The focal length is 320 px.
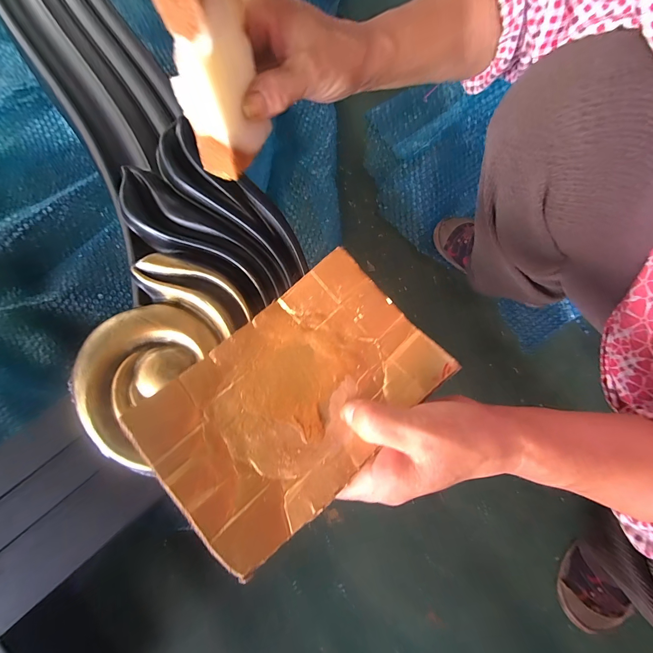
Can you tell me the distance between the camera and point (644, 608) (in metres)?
0.310

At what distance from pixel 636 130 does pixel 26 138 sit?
91.4 centimetres

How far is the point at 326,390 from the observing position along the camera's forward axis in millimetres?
204

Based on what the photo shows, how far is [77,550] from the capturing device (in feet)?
0.702

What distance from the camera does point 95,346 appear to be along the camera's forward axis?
0.760ft

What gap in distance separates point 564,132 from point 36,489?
1.407ft

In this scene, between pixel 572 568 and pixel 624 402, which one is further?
pixel 572 568

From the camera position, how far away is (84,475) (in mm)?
229

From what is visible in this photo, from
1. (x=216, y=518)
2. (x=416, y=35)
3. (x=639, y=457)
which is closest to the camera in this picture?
(x=216, y=518)

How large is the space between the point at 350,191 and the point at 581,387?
52.9cm

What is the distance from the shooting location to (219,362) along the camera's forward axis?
201mm

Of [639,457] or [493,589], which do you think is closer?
[639,457]

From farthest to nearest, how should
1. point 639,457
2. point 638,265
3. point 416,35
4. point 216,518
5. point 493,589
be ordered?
1. point 493,589
2. point 638,265
3. point 416,35
4. point 639,457
5. point 216,518

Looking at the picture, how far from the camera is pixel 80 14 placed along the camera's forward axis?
0.323 meters

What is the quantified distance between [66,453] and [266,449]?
15.7 centimetres

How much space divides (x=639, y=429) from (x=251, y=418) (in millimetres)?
270

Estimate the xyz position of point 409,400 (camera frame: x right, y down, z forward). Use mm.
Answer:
(52, 46, 200)

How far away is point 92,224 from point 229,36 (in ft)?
1.883

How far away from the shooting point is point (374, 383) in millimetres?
207

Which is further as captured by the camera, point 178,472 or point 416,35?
point 416,35

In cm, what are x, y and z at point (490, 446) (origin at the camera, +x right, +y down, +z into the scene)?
(9.0, 6.6, 17.5)

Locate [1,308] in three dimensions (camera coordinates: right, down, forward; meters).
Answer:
(-0.547, -0.030, 0.539)

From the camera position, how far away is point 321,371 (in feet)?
0.682
